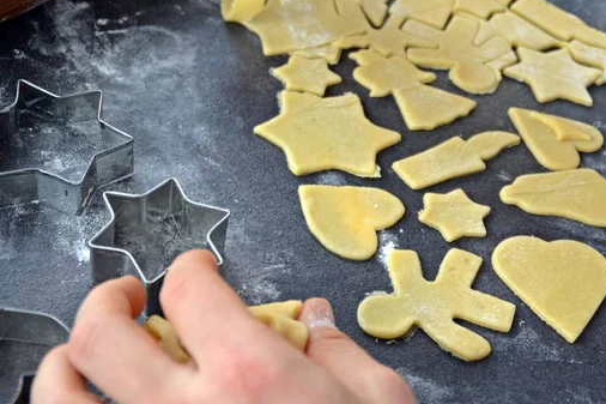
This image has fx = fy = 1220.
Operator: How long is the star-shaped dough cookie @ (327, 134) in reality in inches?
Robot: ~3 in
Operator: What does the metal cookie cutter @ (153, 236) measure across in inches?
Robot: ~3 in
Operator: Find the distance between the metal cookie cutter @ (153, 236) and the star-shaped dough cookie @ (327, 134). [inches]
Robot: ~5 in
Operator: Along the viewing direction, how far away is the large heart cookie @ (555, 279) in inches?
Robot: ~25 in
